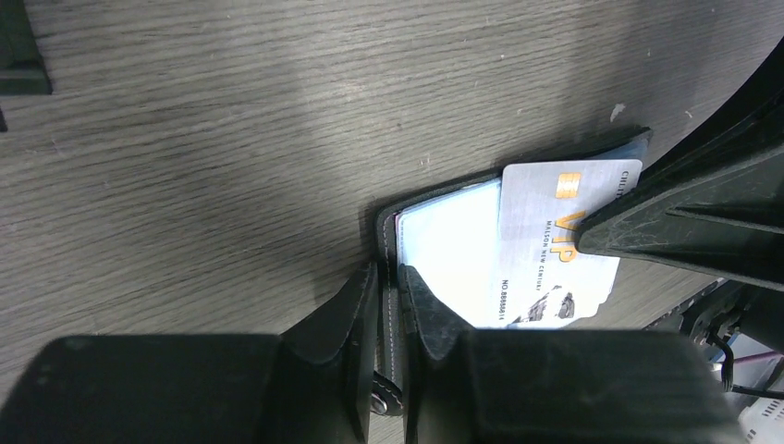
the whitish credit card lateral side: right
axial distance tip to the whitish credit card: 15 mm
